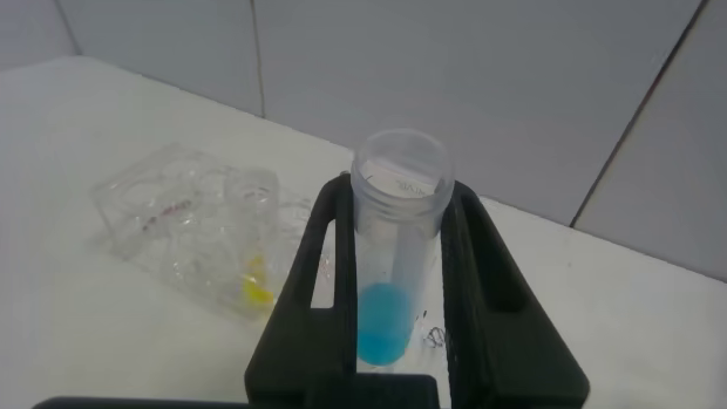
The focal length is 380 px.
### From the viewpoint of this shot, is pixel (713, 340) under 0.5 m away? (yes/no)
Yes.

### Work out how far pixel (344, 99) is from the camera's viewpoint. A rough figure will do.
About 0.44 m.

### What's the camera's distance to pixel (578, 89)? A rough figure will do.
About 0.32 m.

### Assess if pixel (294, 341) is at a larger distance from the camera than pixel (213, 118). (yes/no)
No.

### What depth does the camera see pixel (158, 387) at? A rough figure will do.
About 0.24 m.

### Estimate, in the real 3D scene, the distance from pixel (713, 340) to pixel (294, 341). A rough figure will do.
About 0.38 m.

### What distance is pixel (354, 149) from the camera at? A rough figure will do.
About 0.47 m.

### Kindly provide the distance between pixel (344, 99) and pixel (158, 387). A rough figure will do.
About 0.33 m.

